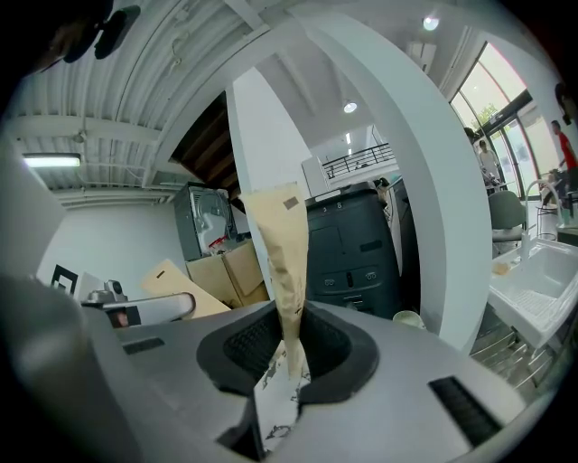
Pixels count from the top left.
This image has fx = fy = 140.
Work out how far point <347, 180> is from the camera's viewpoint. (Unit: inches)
Roughly 194.8 in
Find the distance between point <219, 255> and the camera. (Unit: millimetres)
Roughly 670 mm
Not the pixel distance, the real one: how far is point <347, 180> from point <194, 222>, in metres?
Roughly 5.278 m
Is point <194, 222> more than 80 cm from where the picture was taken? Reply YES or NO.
YES
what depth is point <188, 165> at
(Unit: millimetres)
Roughly 1740 mm
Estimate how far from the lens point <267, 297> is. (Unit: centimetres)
Roughly 85.4 cm
